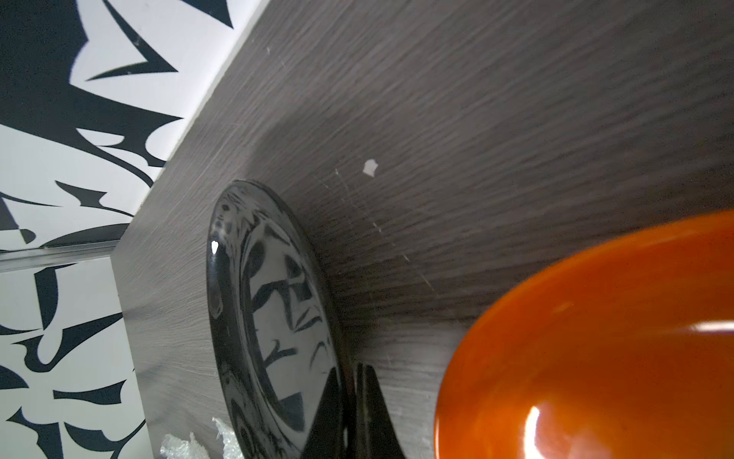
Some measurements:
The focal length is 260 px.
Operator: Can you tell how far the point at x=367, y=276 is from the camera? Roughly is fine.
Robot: ~130 mm
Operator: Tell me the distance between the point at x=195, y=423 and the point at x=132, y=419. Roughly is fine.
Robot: ~440 mm
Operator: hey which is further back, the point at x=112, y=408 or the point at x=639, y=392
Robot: the point at x=112, y=408
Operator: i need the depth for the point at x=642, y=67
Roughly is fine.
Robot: ~65 mm
